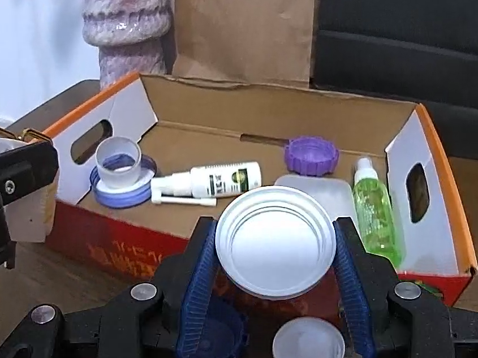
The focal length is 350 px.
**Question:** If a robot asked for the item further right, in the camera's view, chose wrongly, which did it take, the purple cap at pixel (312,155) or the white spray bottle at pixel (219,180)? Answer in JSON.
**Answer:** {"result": "the white spray bottle"}

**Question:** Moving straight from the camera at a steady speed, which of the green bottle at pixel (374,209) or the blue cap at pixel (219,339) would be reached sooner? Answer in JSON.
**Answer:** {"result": "the blue cap"}

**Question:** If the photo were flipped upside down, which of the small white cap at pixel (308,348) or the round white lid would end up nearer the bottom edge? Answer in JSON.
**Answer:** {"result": "the round white lid"}

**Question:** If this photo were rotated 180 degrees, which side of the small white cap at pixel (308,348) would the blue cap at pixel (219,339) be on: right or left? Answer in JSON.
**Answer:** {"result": "right"}

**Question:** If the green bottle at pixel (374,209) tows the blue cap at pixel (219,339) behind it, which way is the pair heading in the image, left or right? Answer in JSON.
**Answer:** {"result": "right"}

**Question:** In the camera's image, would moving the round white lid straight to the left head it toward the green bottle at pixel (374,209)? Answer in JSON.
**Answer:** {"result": "no"}

